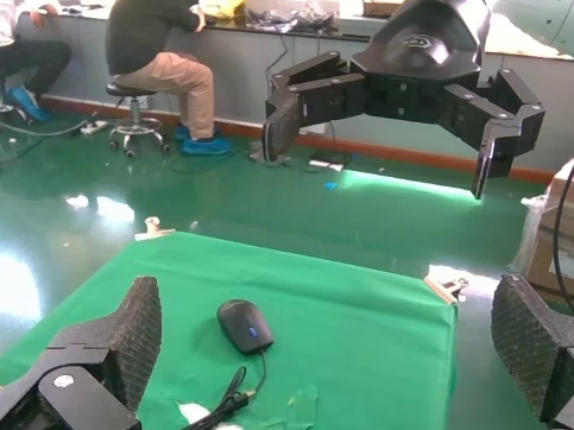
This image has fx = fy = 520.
How wide should I open the fingers to get around the mouse at (246, 324), in metres? Leave out the unit. Answer: 0.057
What's the range from the camera to the mouse at (246, 324), in metres? Leave out the unit. Answer: 0.706
